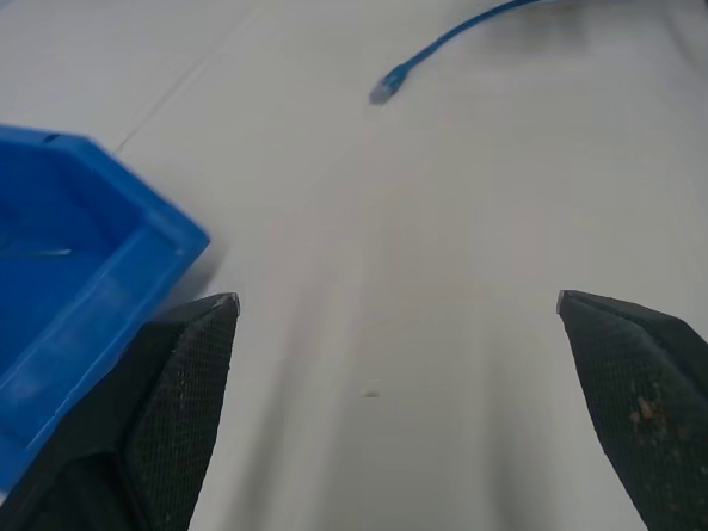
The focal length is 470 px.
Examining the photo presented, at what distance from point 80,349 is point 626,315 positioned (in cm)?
16.9

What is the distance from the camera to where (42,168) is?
0.20 metres

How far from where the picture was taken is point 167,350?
0.07 metres

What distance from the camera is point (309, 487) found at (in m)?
0.16

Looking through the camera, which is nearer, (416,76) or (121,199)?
(121,199)

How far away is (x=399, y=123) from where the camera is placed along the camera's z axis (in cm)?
28.5

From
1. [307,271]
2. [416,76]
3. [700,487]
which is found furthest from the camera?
[416,76]

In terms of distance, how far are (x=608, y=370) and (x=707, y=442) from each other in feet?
0.07

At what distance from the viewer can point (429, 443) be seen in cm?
16.1

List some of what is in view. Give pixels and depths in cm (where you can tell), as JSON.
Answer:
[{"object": "bin", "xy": [62, 252], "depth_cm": 25.2}, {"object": "cable", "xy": [492, 13]}]

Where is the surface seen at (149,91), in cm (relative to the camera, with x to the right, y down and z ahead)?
(-16.1, -13.8, 37.2)

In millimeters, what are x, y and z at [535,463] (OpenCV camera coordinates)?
(59, 64, 151)

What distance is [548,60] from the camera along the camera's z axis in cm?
29.7

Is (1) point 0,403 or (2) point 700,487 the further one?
(1) point 0,403

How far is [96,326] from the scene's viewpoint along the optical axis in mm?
171

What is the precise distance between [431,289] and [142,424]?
15.6 centimetres

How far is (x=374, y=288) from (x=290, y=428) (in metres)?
0.07

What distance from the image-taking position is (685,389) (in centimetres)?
6.3
